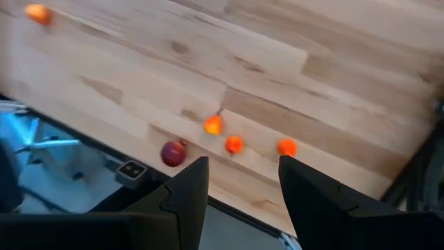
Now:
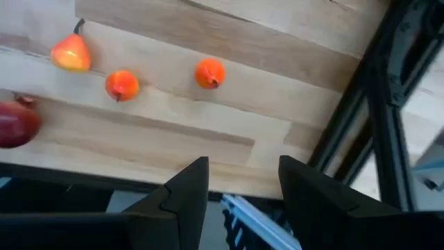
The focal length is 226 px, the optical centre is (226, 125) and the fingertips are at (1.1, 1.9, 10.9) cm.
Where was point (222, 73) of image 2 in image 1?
[294, 149]
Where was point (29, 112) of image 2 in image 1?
[183, 150]
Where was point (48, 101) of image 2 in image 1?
[192, 145]
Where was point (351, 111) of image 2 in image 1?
[397, 197]
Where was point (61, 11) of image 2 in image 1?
[213, 103]
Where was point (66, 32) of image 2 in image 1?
[212, 113]
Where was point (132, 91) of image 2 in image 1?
[239, 150]
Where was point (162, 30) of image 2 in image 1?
[262, 118]
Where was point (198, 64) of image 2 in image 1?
[279, 141]
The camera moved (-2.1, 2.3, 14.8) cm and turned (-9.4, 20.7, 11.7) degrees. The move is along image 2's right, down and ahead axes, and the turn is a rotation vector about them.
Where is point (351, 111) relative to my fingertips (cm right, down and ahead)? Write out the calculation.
In image 1: (397, 197)
Lens distortion: small
Corrected for the turn = (397, 197) rotated by (9.4, -20.7, -11.7) degrees = (296, 128)
Disparity in x = 296 − 351 = -55 px
Pixels from centre = 296 − 226 = 70 px
Depth = (focal length × move right − pixels from centre × move ahead) / disparity = (226 × (-2.1) − 70 × 14.8) / (-55) = (-474.6 − 1036) / (-55) = -1510.6 / (-55) = 27.5 cm
Right of the camera = (x − centre x) × depth / focal length = (351 − 226) × 27.5 / 226 = 15.2 cm
Down from the camera = (y − centre y) × depth / focal length = (111 − 125) × 27.5 / 226 = -1.7 cm
From the fingertips = (right, down, depth) − fingertips = (15.2, -1.7, 27.5) − (1.1, 1.9, 10.9) = (14.1, -3.6, 16.6) cm
Between the fingers? no
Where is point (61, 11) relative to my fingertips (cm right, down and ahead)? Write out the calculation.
In image 1: (213, 103)
Lens distortion: small
Corrected for the turn = (213, 103) rotated by (9.4, -20.7, -11.7) degrees = (115, 73)
Disparity in y = 73 − 11 = 62 px
Pixels from centre = 73 − 125 = -52 px
Depth = (focal length × move down − pixels from centre × move ahead) / disparity = (226 × 2.3 − (-52) × 14.8) / 62 = (519.8 − (-769.6)) / 62 = 1289.4 / 62 = 20.8 cm
Right of the camera ≈ -15.4 cm
Down from the camera ≈ -10.6 cm
From the fingertips = (right, down, depth) − fingertips = (-15.4, -10.6, 20.8) − (1.1, 1.9, 10.9) = (-16.5, -12.5, 9.9) cm
Between the fingers? no
